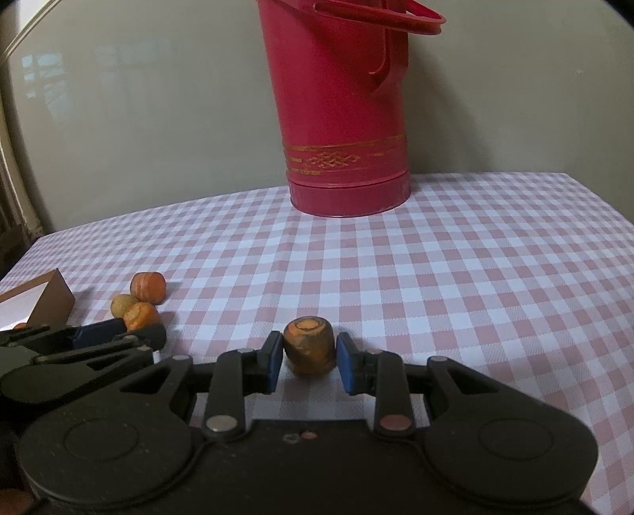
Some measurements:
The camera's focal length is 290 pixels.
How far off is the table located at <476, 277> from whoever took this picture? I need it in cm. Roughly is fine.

20 cm

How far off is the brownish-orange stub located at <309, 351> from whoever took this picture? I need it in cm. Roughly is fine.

14 cm

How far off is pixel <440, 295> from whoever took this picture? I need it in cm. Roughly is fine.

20 cm

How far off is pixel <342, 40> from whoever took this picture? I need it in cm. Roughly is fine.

21 cm

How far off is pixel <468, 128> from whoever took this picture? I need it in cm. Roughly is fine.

36 cm

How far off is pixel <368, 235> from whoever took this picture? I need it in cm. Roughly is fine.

28 cm

